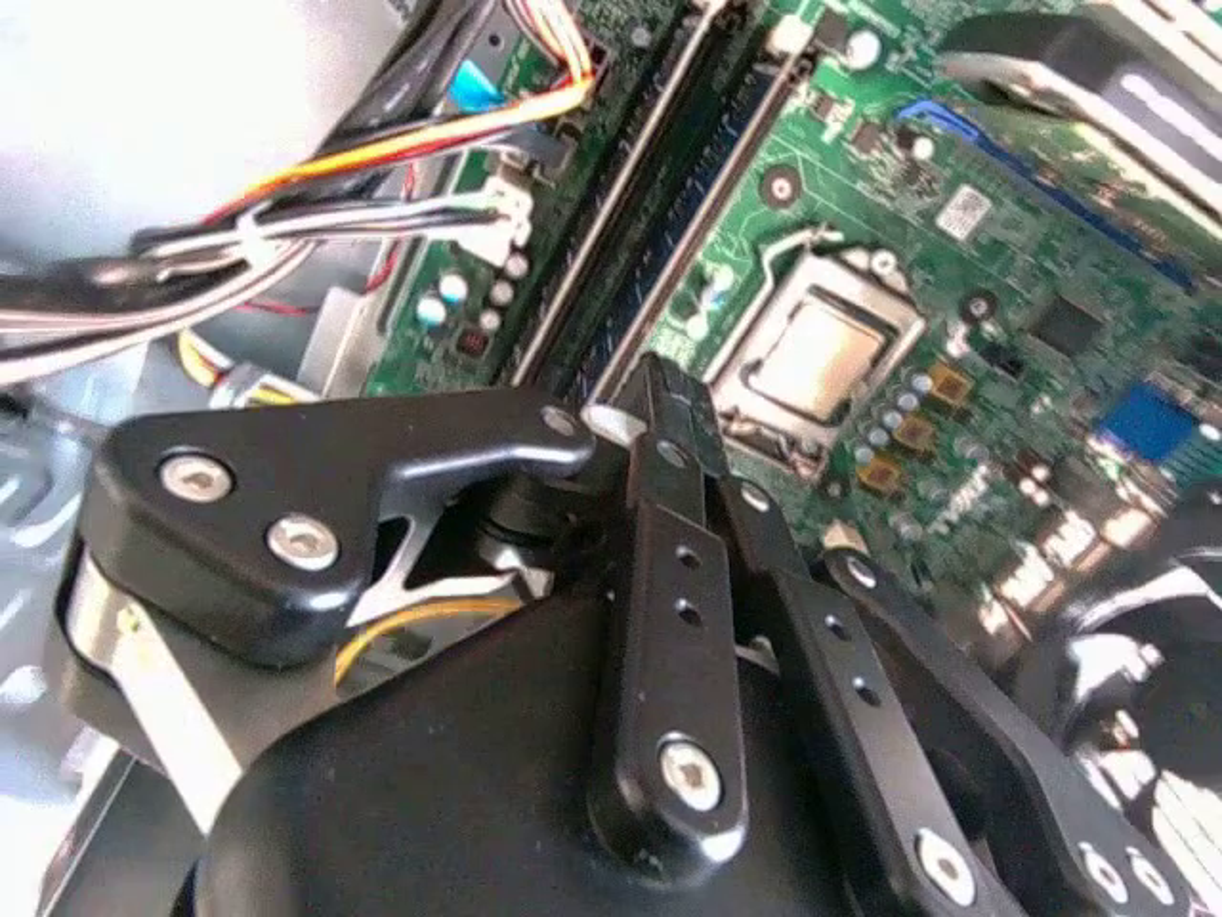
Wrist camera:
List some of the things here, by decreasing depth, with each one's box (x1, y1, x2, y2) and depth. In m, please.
- green motherboard: [367, 0, 1222, 642]; 0.242 m
- cable bundle: [178, 331, 317, 407]; 0.199 m
- white cable connector: [456, 176, 535, 267]; 0.190 m
- cable bundle: [0, 0, 594, 386]; 0.158 m

